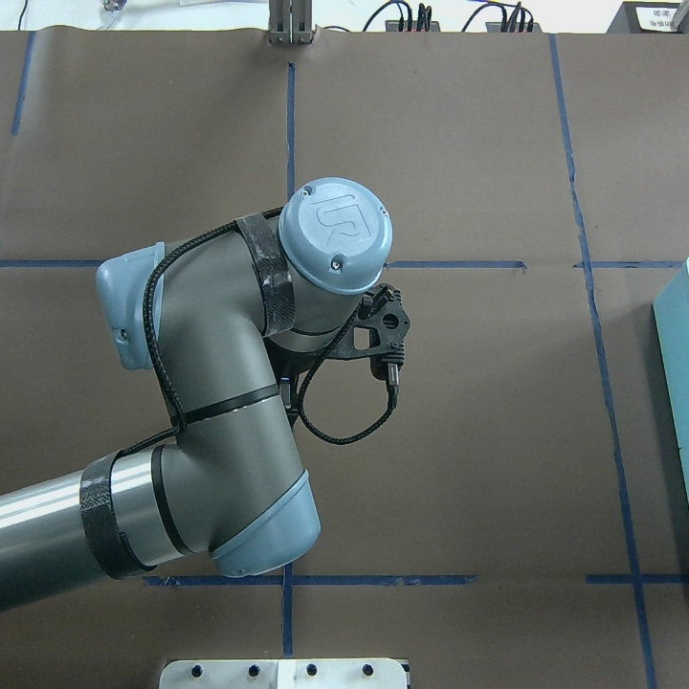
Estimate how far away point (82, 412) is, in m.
0.822
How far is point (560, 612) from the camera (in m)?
0.746
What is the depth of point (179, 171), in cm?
94.4
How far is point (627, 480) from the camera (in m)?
0.797
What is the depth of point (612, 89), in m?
1.007
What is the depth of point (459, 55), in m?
1.026
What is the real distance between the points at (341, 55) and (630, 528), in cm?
77.3
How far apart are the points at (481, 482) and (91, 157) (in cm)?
68.8
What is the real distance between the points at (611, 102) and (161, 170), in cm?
66.8
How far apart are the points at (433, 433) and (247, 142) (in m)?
0.495
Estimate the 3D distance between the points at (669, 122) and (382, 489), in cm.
69.3
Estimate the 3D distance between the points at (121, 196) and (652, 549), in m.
0.808
